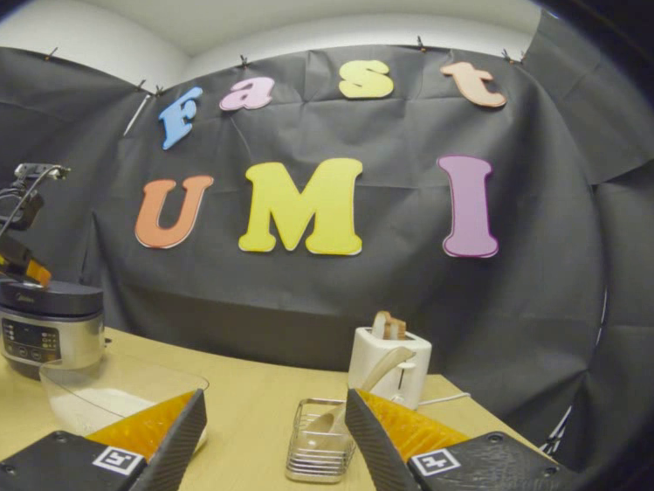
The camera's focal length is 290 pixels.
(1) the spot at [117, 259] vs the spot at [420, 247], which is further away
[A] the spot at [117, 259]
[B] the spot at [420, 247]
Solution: A
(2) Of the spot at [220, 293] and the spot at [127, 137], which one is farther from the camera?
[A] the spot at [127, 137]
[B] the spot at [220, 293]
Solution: A
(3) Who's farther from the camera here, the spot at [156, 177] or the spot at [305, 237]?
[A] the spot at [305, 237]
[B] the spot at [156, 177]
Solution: B
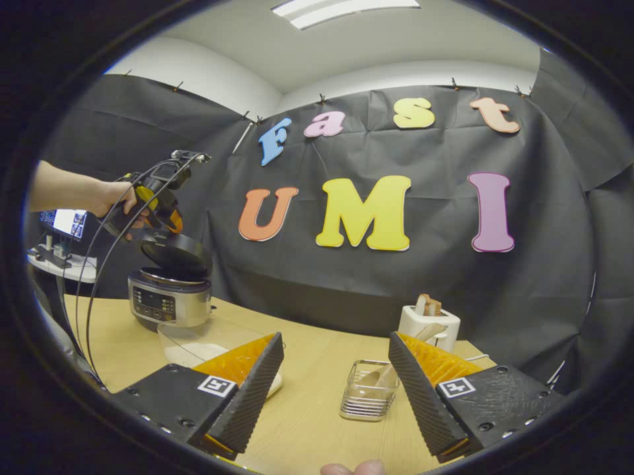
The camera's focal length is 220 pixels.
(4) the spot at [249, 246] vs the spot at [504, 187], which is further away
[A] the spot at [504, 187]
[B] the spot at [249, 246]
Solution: B
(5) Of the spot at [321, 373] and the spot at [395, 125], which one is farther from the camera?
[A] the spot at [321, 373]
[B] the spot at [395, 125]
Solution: B
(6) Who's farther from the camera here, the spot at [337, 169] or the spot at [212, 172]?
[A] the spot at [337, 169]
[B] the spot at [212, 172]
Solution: B
